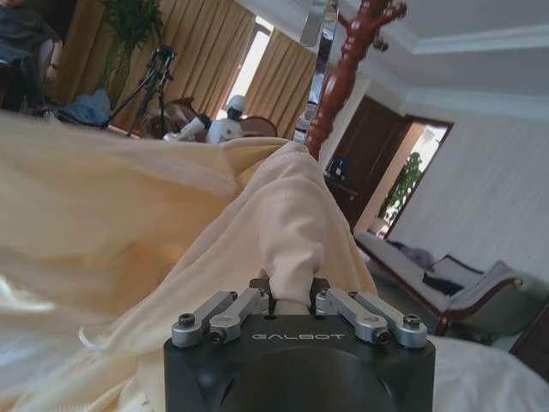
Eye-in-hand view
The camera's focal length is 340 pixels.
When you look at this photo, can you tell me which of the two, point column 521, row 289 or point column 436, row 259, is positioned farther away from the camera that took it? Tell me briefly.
The more distant is point column 436, row 259.

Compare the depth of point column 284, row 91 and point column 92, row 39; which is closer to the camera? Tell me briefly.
Point column 92, row 39, it seems.

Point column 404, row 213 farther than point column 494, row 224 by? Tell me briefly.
Around 1.05 m, I think.

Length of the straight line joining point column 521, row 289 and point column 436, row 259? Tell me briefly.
That's roughly 1.49 m.

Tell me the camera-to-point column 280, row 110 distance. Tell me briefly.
About 5.30 m from the camera.

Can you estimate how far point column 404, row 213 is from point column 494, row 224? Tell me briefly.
It's about 1.18 m.

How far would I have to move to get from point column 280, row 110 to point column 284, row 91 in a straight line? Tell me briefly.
Approximately 0.29 m.

